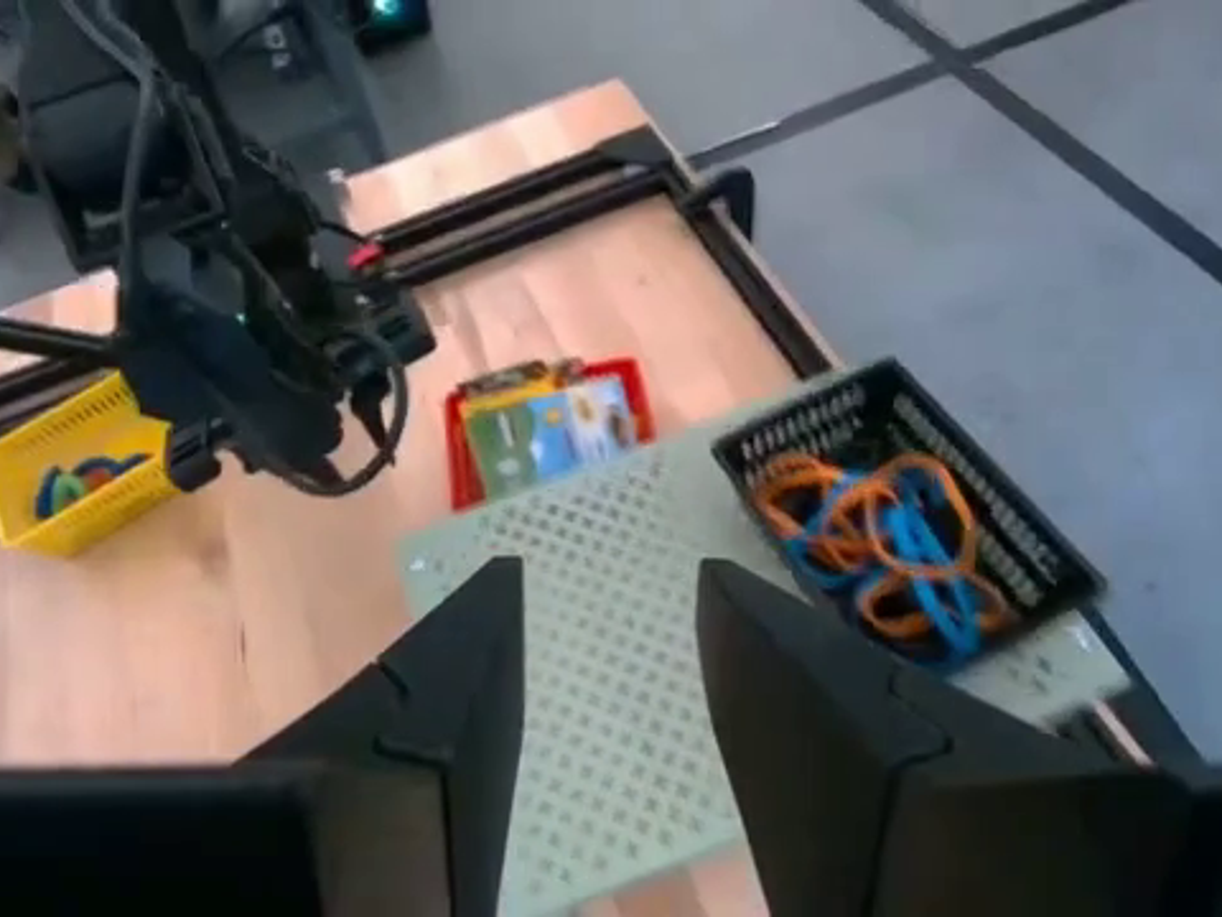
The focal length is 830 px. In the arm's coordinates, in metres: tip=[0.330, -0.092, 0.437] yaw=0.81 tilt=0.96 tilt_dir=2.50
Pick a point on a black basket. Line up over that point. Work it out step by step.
Black basket: pixel (871, 419)
Going straight down, the gripper lands at: (692, 912)
Offset right in the image ~ 0.121 m
Offset up in the image ~ 0.220 m
Image right, in the arm's axes = (cos(yaw), sin(yaw)) = (cos(0.81), sin(0.81)) = (0.689, 0.724)
Image up, in the arm's axes = (-sin(yaw), cos(yaw)) = (-0.724, 0.689)
Move = offset right * image right + offset up * image up = 0.121 * (0.689, 0.724) + 0.220 * (-0.724, 0.689) = (-0.076, 0.239) m
Target = tip + move = (0.330, -0.092) + (-0.076, 0.239) = (0.254, 0.147) m
Distance to move = sqrt((-0.076)**2 + 0.239**2) = 0.251 m
Lined up before moving (within 0.02 m)? 0.251 >= 0.02, so no
